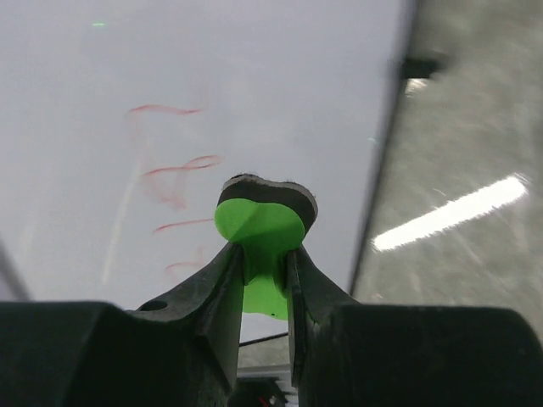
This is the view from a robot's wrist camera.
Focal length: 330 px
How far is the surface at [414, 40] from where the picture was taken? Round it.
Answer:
About 10 inches from the camera.
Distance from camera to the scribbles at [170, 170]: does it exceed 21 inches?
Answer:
no
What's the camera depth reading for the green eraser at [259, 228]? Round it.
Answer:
Roughly 5 inches from the viewpoint.
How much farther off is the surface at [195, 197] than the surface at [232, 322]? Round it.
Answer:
8 inches farther.
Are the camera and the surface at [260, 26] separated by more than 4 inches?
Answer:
yes
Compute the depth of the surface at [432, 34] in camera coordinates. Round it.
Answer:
Depth: 9 inches.
